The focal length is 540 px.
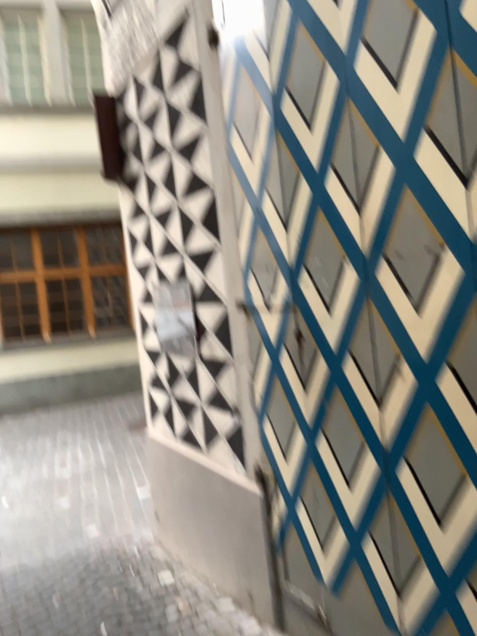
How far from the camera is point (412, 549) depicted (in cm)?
160

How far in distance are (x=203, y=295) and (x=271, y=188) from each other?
2.52 feet

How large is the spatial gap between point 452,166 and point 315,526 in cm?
138

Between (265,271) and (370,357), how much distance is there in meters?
0.62

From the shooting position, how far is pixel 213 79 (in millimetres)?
2289

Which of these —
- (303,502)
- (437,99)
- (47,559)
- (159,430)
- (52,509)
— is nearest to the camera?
(437,99)

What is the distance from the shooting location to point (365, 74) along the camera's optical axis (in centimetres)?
153

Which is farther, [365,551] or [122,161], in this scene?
[122,161]

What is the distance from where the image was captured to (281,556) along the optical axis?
7.43 ft

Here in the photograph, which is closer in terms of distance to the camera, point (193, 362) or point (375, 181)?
point (375, 181)

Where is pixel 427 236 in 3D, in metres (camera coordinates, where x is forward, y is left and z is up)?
(1.41, -0.49, 0.21)

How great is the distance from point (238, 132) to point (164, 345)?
1.37m

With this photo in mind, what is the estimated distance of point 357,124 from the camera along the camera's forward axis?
1.58 m

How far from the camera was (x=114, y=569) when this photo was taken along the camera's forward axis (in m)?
3.26

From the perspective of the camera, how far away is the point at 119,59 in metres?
3.28

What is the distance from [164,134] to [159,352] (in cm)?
122

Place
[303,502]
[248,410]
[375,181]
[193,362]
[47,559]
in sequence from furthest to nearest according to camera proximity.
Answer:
1. [47,559]
2. [193,362]
3. [248,410]
4. [303,502]
5. [375,181]

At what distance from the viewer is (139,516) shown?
398cm

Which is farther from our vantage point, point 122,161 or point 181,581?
point 122,161

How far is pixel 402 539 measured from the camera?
1.63 meters

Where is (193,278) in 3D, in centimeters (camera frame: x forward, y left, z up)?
(269, 23, 19)

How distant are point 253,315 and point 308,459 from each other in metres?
0.62

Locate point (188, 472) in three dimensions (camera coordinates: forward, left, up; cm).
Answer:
(299, 28, -87)
